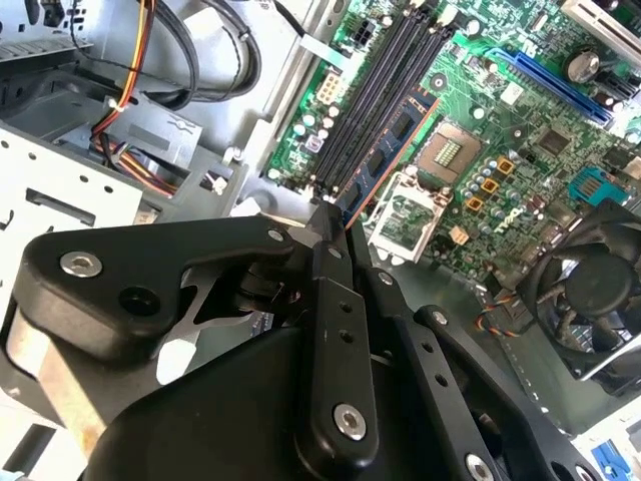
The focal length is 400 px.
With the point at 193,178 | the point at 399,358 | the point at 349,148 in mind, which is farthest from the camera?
the point at 349,148

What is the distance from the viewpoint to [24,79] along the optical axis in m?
0.21

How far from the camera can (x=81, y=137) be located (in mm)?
285

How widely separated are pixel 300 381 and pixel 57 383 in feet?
0.13

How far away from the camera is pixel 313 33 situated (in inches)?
10.82

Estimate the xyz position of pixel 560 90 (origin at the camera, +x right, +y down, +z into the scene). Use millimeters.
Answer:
(171, -106, 278)

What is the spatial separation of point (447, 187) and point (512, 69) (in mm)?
95

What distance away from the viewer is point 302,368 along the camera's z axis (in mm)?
76

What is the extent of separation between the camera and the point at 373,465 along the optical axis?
0.210 feet

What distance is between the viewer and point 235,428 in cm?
6.0

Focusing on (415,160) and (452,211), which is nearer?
(415,160)

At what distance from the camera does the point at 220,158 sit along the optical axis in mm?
312

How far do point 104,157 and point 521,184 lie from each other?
31.5 centimetres

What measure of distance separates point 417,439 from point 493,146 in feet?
0.93

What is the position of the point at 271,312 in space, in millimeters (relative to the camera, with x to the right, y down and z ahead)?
(-13, 20, 110)

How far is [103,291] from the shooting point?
6.6 cm

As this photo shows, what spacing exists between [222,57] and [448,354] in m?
0.26

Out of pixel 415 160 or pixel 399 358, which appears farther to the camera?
pixel 415 160

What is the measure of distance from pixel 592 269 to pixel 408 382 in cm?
24.2

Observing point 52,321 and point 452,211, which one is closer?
point 52,321

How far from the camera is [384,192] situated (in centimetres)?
31.8

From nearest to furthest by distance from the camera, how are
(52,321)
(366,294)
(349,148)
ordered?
(52,321) < (366,294) < (349,148)

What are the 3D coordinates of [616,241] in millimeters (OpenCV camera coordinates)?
(192, 1, 254)
